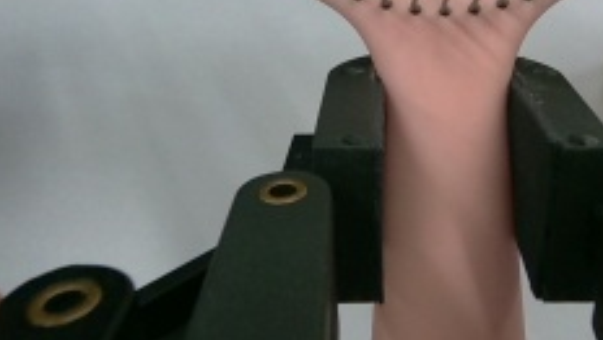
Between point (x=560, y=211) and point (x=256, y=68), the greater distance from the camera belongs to point (x=256, y=68).
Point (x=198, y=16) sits 0.346 metres from the camera.
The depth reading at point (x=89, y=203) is 0.254 metres.
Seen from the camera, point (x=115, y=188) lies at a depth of 0.258 metres.
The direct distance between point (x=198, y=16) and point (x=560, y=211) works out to 0.305 metres.
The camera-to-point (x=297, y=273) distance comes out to 0.061 metres.
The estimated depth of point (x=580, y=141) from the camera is 0.073 metres.
